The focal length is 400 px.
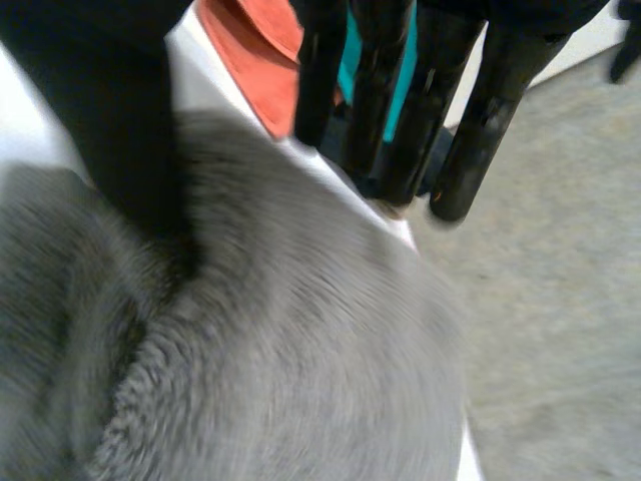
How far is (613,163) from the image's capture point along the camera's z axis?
0.663 m

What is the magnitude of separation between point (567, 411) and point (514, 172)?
16.74 inches

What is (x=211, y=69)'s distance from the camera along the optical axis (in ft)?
1.071

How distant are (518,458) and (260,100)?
0.584 m

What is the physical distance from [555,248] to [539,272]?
4.9 centimetres

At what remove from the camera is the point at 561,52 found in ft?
2.535

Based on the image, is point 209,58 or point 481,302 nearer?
point 209,58

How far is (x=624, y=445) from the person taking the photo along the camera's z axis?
500 millimetres

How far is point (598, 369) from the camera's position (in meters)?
0.548

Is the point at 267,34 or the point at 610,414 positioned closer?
the point at 267,34

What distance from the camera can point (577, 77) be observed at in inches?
30.52

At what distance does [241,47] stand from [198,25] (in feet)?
0.142

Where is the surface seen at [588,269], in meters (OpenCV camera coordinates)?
(0.425, 0.050, 0.612)

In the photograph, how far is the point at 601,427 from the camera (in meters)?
0.519

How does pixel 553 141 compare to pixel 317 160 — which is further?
pixel 553 141

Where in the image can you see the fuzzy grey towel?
(251, 351)

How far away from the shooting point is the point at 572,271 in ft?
2.044

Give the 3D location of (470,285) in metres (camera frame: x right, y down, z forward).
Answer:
(0.274, 0.085, 0.704)
